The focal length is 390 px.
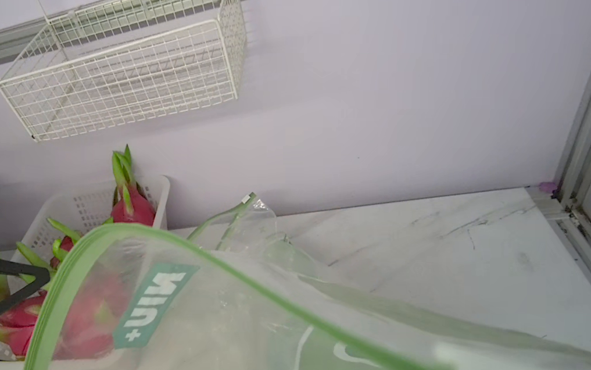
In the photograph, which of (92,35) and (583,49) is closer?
(92,35)

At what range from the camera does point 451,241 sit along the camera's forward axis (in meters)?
0.652

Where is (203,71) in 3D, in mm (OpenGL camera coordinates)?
(-134, 151, -550)

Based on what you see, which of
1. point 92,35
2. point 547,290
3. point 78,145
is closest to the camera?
point 92,35

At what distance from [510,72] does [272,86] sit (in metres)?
0.316

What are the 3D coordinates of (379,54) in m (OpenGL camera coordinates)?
(0.105, 0.163, -0.583)

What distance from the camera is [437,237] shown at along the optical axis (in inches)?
25.95

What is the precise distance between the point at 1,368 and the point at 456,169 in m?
0.734

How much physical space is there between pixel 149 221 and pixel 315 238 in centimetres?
28.5

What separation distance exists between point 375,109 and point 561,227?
31.1 cm

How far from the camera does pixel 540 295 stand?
1.898ft

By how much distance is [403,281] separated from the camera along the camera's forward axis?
608 mm

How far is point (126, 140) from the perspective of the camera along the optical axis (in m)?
0.637

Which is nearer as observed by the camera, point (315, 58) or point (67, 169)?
point (315, 58)

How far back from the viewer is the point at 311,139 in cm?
65.9

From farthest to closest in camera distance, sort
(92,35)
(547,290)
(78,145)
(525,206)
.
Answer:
(525,206)
(78,145)
(547,290)
(92,35)

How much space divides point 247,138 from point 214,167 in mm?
81

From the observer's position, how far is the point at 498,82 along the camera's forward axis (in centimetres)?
62.5

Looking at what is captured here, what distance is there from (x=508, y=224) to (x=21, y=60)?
76.0cm

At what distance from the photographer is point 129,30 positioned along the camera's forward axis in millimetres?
518

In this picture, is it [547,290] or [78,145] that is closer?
[547,290]

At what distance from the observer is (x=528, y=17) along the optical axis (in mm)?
573

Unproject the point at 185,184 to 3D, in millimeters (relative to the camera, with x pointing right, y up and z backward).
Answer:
(-207, 1, -701)
